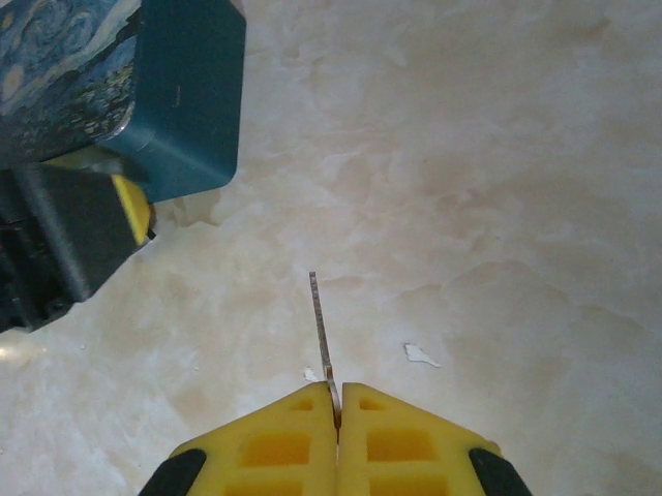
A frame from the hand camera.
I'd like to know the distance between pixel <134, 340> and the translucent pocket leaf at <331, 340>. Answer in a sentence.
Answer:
There isn't a translucent pocket leaf in this view.
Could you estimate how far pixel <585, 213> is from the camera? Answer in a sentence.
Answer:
From where the picture was taken, pixel <585, 213> is about 15.4 cm away.
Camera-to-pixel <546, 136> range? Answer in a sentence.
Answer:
The distance from the camera to pixel <546, 136> comes out to 16.7 cm.
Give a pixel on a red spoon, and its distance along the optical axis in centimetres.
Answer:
I don't see a red spoon.
